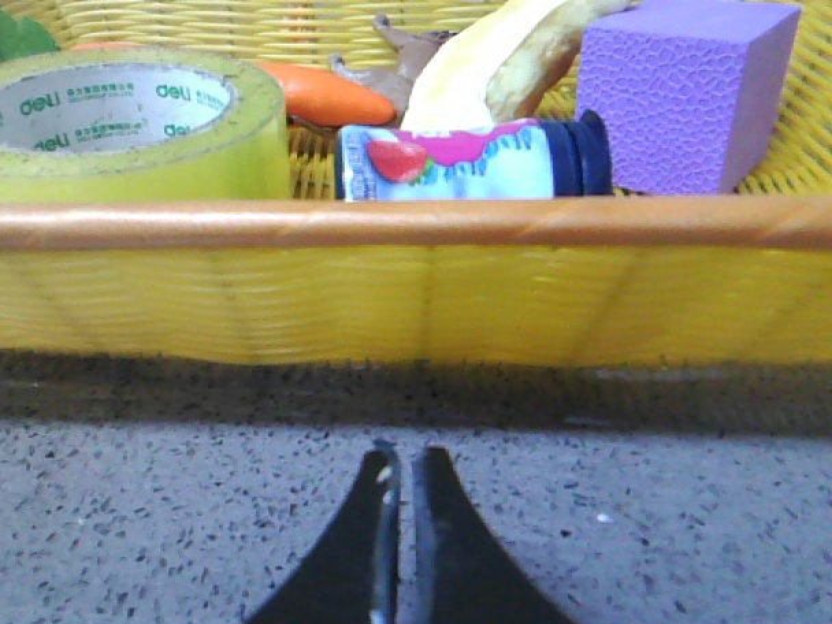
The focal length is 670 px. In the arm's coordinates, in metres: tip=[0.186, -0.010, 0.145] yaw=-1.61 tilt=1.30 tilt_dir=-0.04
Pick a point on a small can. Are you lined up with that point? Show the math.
Small can: at (526, 158)
Where the gripper would land if lowered vertically: (407, 615)
Error right in the image ≈ 0.039 m
Error up in the image ≈ 0.107 m
Image right, in the arm's axes = (cos(yaw), sin(yaw)) = (cos(-1.61), sin(-1.61)) = (-0.039, -0.999)
Image up, in the arm's axes = (-sin(yaw), cos(yaw)) = (0.999, -0.039)
Move = error right × image right + error up × image up = 0.039 × (-0.039, -0.999) + 0.107 × (0.999, -0.039) = (0.105, -0.043) m
Target = tip + move = (0.186, -0.010) + (0.105, -0.043) = (0.291, -0.053) m
Length of the move = √(0.105² + (-0.043)²) = 0.113 m
Lined up (within 0.02 m)? 0.113 ≥ 0.02, so no
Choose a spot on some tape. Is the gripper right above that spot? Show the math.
Tape: at (127, 123)
Where the gripper would land if lowered vertically: (407, 615)
Error right in the image ≈ -0.099 m
Error up in the image ≈ 0.174 m
Image right, in the arm's axes = (cos(yaw), sin(yaw)) = (cos(-1.61), sin(-1.61)) = (-0.039, -0.999)
Image up, in the arm's axes = (-sin(yaw), cos(yaw)) = (0.999, -0.039)
Move = error right × image right + error up × image up = -0.099 × (-0.039, -0.999) + 0.174 × (0.999, -0.039) = (0.178, 0.092) m
Target = tip + move = (0.186, -0.010) + (0.178, 0.092) = (0.364, 0.082) m
Length of the move = √(0.178² + 0.092²) = 0.200 m
Lined up (within 0.02 m)? 0.200 ≥ 0.02, so no
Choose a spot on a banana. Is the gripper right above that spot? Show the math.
Banana: at (490, 75)
Where the gripper would land if lowered vertically: (407, 615)
Error right in the image ≈ 0.040 m
Error up in the image ≈ 0.196 m
Image right, in the arm's axes = (cos(yaw), sin(yaw)) = (cos(-1.61), sin(-1.61)) = (-0.039, -0.999)
Image up, in the arm's axes = (-sin(yaw), cos(yaw)) = (0.999, -0.039)
Move = error right × image right + error up × image up = 0.040 × (-0.039, -0.999) + 0.196 × (0.999, -0.039) = (0.194, -0.048) m
Target = tip + move = (0.186, -0.010) + (0.194, -0.048) = (0.380, -0.058) m
Length of the move = √(0.194² + (-0.048)²) = 0.200 m
Lined up (within 0.02 m)? 0.200 ≥ 0.02, so no
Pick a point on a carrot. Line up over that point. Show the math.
Carrot: at (326, 99)
Where the gripper would land if lowered vertically: (407, 615)
Error right in the image ≈ -0.027 m
Error up in the image ≈ 0.213 m
Image right, in the arm's axes = (cos(yaw), sin(yaw)) = (cos(-1.61), sin(-1.61)) = (-0.039, -0.999)
Image up, in the arm's axes = (-sin(yaw), cos(yaw)) = (0.999, -0.039)
Move = error right × image right + error up × image up = -0.027 × (-0.039, -0.999) + 0.213 × (0.999, -0.039) = (0.214, 0.019) m
Target = tip + move = (0.186, -0.010) + (0.214, 0.019) = (0.400, 0.009) m
Length of the move = √(0.214² + 0.019²) = 0.215 m
Lined up before moving (within 0.02 m)? 0.215 ≥ 0.02, so no
